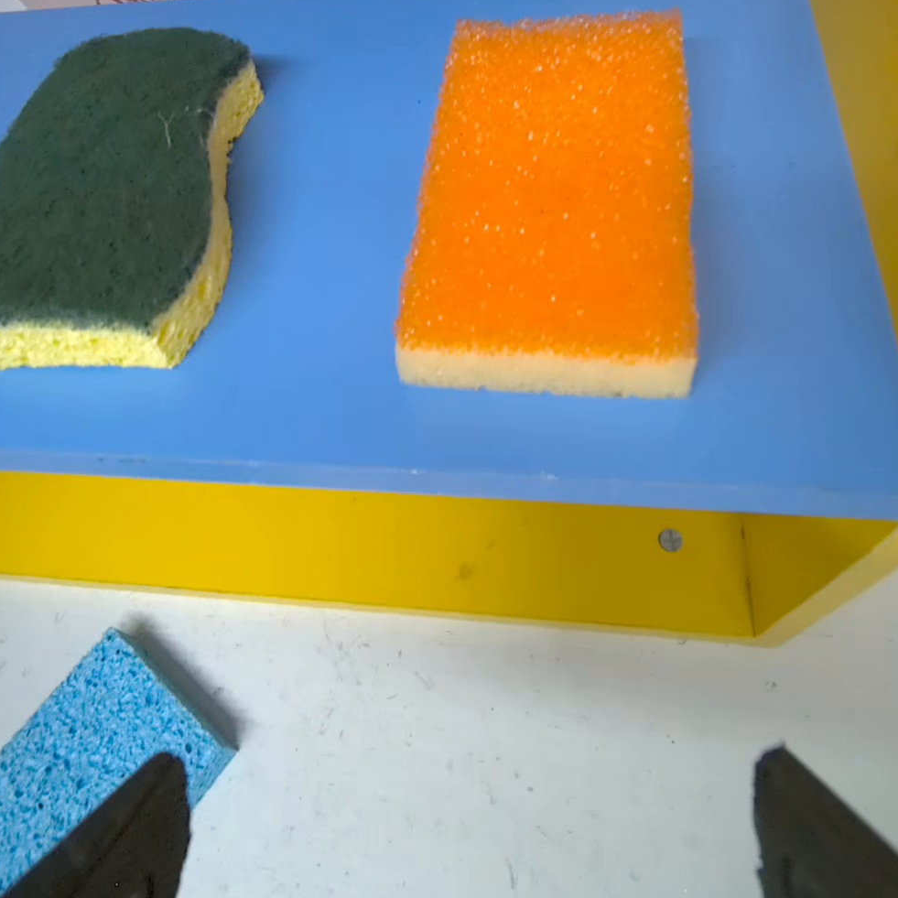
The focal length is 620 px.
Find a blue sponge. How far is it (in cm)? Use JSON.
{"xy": [111, 717], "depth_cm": 25.3}
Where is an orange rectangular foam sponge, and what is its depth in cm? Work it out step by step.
Pixel: (550, 266)
Endpoints: (419, 205), (691, 205)
Span in pixels = 691 − 419 = 272 px
Physical span ≈ 6.5 cm
Depth = focal length × physical span ÷ span in pixels = 620 × 6.5 ÷ 272 = 14.8 cm
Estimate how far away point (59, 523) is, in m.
0.302
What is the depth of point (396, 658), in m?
0.266
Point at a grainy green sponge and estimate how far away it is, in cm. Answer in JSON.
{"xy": [86, 266], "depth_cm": 15.5}
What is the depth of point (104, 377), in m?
0.169
